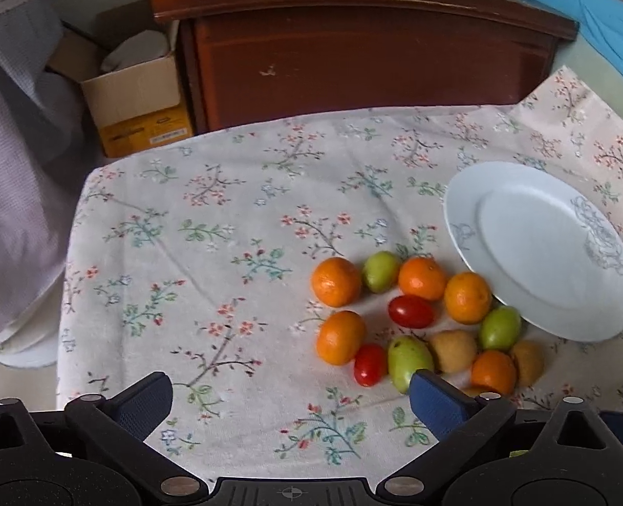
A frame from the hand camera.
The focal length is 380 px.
Q: what depth is the point at (559, 219) at
A) 542mm
B) 183mm
C) 933mm
D) 315mm
A: D
Q: what is distance of the brown wooden cabinet located at (364, 47) to the camera
A) 604mm
B) 338mm
C) 1080mm
D) 189mm
A: B
Q: I need to know: is the cardboard box located at (133, 103) nearer the camera than the white plate located at (548, 245) is?
A) No
B) Yes
A: A
